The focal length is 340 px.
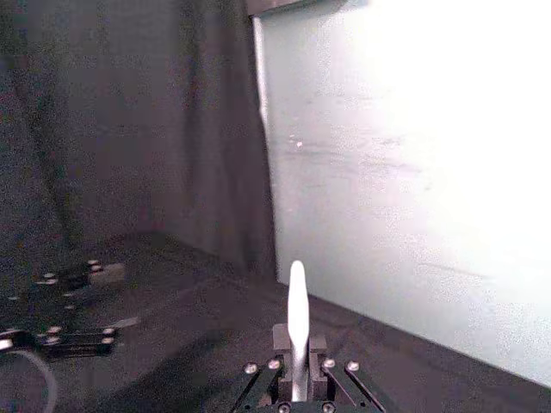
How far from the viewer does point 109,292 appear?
1.831 ft

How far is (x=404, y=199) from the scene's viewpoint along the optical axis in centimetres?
68.7

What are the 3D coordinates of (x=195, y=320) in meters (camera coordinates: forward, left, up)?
(0.470, 0.110, -0.158)

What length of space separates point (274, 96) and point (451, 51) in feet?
1.307

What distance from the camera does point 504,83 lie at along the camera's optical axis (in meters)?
0.531

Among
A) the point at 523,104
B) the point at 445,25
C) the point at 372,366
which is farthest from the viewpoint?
the point at 445,25

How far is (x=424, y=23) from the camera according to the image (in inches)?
22.70

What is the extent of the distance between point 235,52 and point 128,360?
664mm

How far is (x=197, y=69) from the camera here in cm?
77.0

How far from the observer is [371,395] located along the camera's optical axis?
0.116 m

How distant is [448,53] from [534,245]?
1.166 feet

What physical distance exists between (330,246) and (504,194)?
1.272ft

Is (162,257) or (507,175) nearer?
(507,175)

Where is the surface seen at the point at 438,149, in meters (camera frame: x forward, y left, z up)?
(0.620, -0.301, 0.106)

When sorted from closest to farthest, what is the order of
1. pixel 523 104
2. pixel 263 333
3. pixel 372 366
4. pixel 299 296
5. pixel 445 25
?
pixel 299 296
pixel 372 366
pixel 263 333
pixel 523 104
pixel 445 25

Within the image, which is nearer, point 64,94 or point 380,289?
point 64,94

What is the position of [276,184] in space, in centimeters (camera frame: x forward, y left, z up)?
(90.1, -0.5, 6.0)

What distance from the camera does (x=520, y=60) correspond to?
0.510 metres

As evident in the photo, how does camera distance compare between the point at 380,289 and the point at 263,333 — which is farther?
the point at 380,289

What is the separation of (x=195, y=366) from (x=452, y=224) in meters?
0.520

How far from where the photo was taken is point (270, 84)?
2.709ft

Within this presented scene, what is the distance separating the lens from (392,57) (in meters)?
0.626

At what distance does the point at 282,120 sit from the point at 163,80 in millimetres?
287
